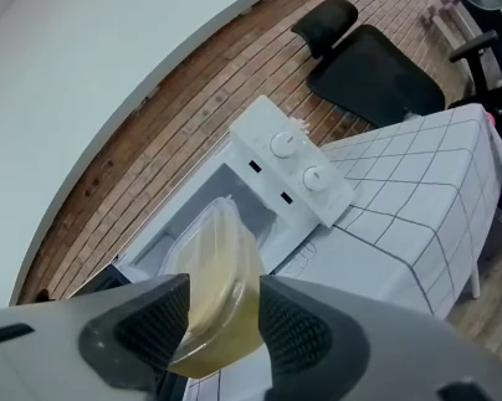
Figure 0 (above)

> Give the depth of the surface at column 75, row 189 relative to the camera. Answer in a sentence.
I'd say 68 centimetres.
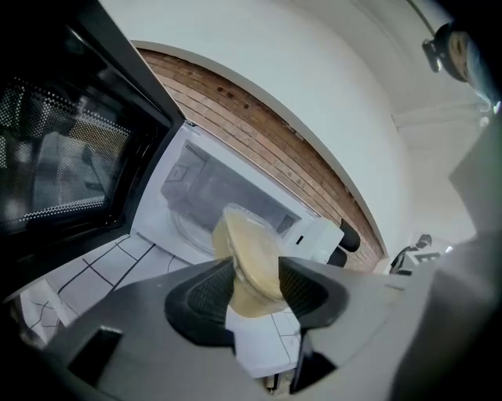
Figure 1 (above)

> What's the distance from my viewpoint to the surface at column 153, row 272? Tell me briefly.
Depth: 16 centimetres.
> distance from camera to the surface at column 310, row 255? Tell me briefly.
Roughly 24 centimetres from the viewpoint.
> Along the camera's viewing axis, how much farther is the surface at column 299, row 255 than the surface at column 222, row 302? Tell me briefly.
16 centimetres, approximately.
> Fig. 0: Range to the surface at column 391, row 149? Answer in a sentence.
The depth is 35 centimetres.
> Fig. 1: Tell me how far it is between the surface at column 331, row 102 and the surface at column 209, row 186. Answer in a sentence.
I get 90 centimetres.
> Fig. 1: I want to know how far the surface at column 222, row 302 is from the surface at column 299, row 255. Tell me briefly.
Approximately 21 centimetres.
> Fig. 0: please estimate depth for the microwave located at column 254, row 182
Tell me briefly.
Roughly 33 centimetres from the viewpoint.
